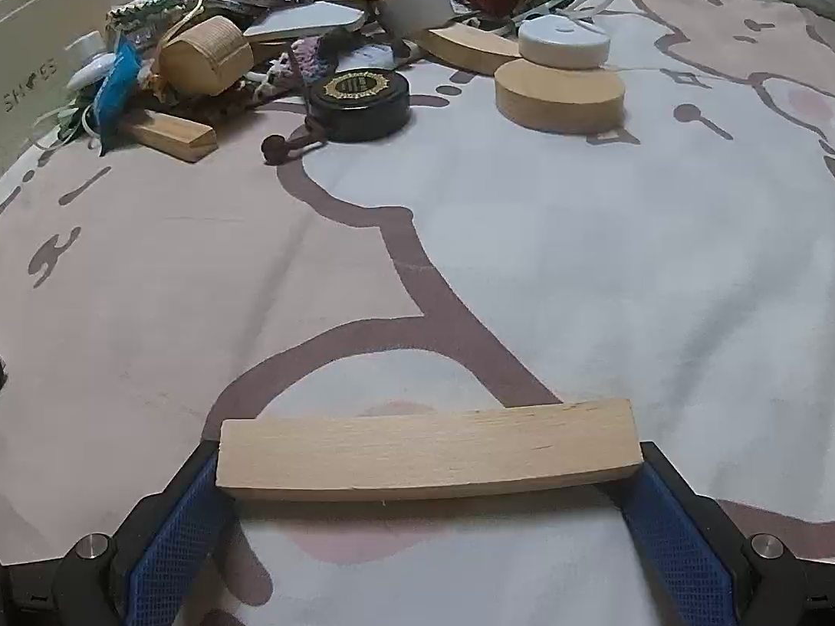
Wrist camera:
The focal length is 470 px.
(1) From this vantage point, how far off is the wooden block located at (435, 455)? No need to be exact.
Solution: 98 millimeters
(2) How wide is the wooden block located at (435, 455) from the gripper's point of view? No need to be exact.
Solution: 19 millimeters
